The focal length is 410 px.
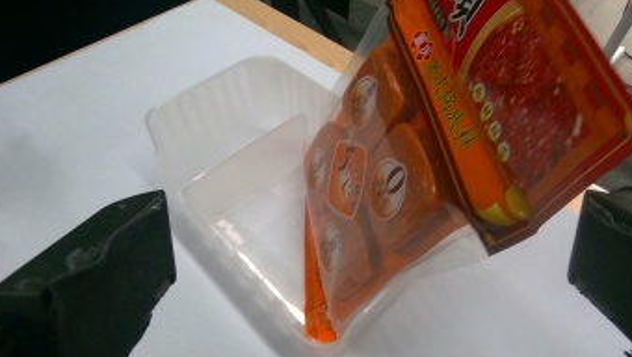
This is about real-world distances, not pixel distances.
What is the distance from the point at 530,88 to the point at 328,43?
45.7cm

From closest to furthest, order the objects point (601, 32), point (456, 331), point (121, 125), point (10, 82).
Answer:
point (456, 331) < point (121, 125) < point (10, 82) < point (601, 32)

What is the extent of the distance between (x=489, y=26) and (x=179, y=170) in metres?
0.29

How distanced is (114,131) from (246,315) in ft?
0.87

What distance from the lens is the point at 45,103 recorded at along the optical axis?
0.48 metres

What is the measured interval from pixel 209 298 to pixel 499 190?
0.802 feet

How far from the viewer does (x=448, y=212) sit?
190 mm

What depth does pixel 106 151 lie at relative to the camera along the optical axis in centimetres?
43.3

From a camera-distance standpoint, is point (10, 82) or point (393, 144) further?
point (10, 82)

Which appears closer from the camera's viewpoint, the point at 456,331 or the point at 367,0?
the point at 456,331

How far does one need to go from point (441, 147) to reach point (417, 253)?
6.1 centimetres

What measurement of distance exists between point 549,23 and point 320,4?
4.913 feet

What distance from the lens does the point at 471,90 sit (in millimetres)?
191

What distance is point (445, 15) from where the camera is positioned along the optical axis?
214mm

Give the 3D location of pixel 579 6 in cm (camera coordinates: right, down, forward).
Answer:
(117.6, -76.9, 173.7)

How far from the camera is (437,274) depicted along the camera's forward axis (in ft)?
1.08

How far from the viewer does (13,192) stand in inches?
15.93

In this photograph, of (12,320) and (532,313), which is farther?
(532,313)

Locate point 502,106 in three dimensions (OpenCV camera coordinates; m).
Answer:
(0.079, -0.030, 0.167)

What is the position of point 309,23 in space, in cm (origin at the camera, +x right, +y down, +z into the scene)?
(-2.4, -65.0, 169.7)

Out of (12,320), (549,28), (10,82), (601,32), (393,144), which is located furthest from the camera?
(601,32)

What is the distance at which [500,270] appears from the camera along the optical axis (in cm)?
32.8

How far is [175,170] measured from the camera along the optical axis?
0.38 metres
